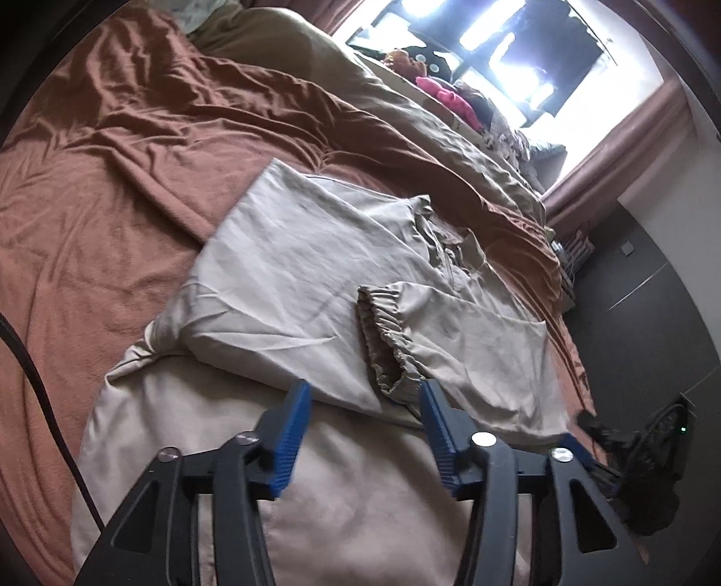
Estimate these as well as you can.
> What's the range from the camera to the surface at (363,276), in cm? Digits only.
29.1
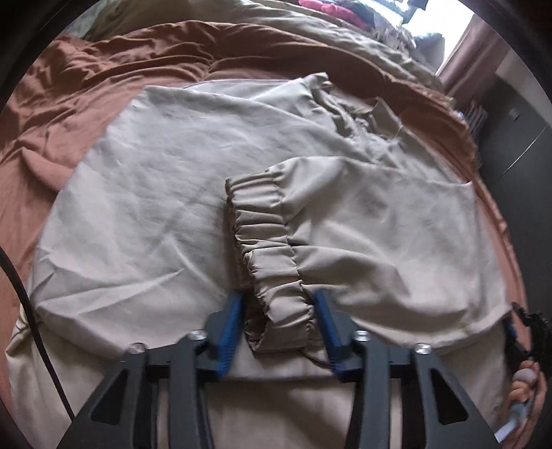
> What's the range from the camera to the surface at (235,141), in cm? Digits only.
17.0
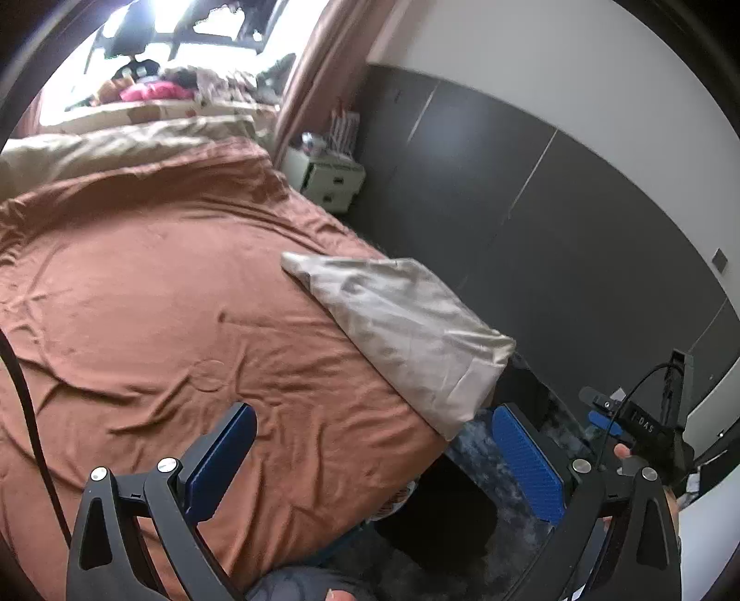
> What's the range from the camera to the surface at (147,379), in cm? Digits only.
27.0
